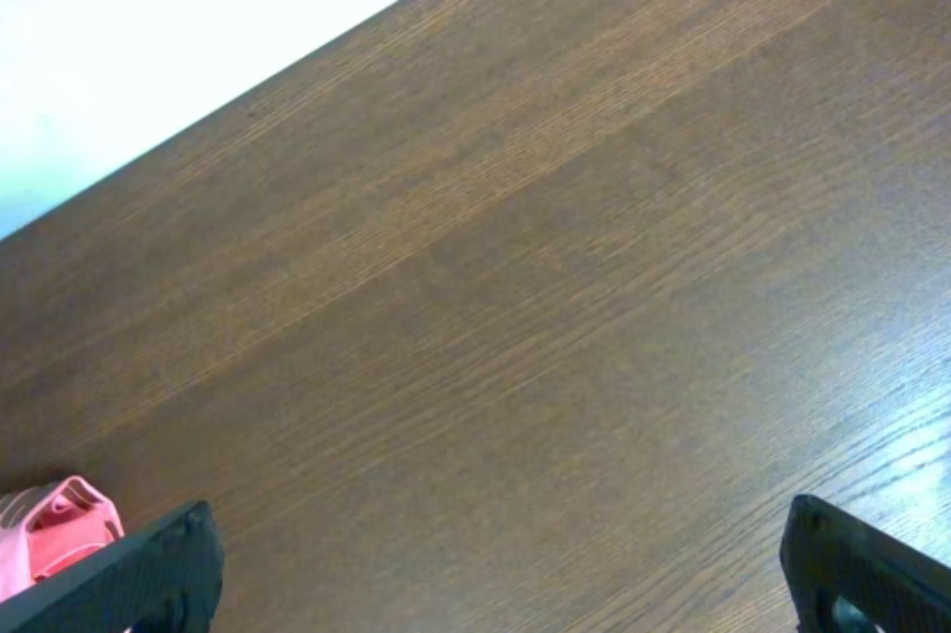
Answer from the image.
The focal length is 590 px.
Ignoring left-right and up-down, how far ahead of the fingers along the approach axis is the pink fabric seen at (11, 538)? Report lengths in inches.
6.1 inches
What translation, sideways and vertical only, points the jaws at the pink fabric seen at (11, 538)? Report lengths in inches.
10.4 inches left; 6.6 inches down
